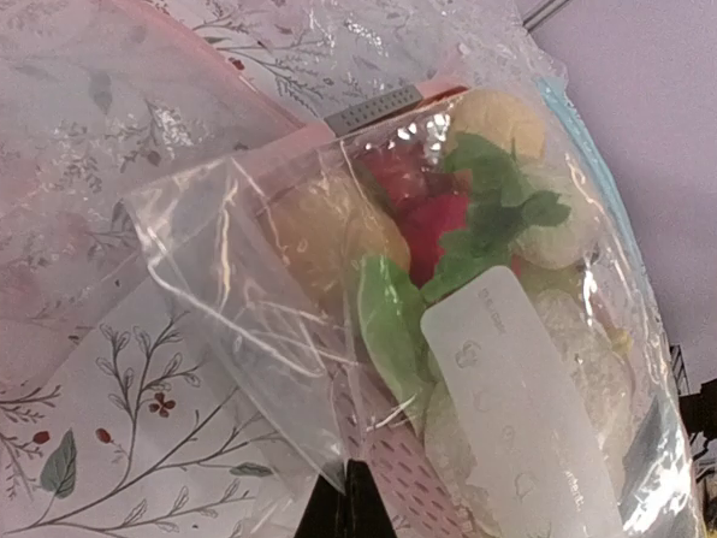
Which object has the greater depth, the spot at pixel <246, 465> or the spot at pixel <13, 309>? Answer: The spot at pixel <246, 465>
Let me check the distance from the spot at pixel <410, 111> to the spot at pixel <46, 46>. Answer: 23.9 cm
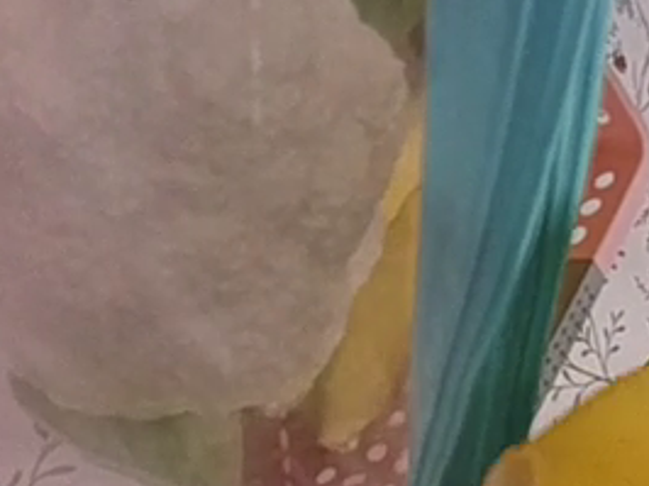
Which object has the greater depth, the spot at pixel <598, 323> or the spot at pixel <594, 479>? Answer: The spot at pixel <598, 323>
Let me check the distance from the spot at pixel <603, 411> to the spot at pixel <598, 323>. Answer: 36.2 cm
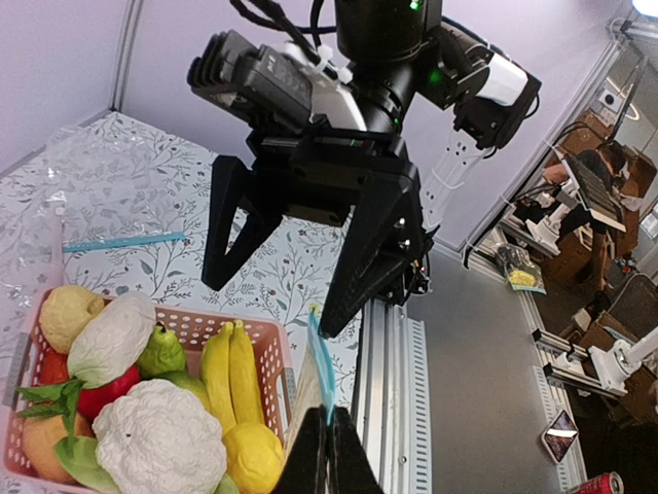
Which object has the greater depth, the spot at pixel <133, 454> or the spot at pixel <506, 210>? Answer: The spot at pixel <506, 210>
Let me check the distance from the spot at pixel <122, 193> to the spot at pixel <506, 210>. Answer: 87.0 cm
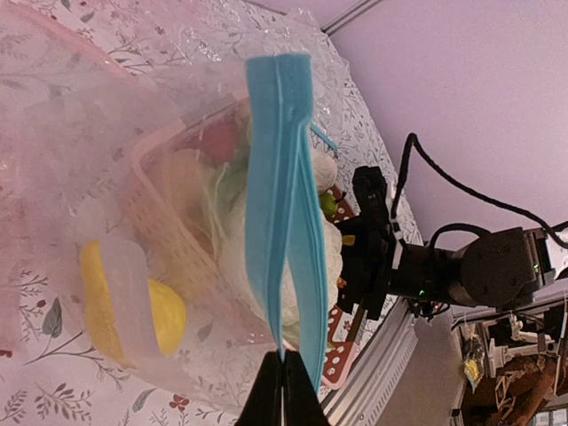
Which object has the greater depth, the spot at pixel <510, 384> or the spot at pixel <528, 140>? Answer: The spot at pixel <510, 384>
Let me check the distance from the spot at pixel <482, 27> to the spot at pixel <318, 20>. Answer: 47.8 cm
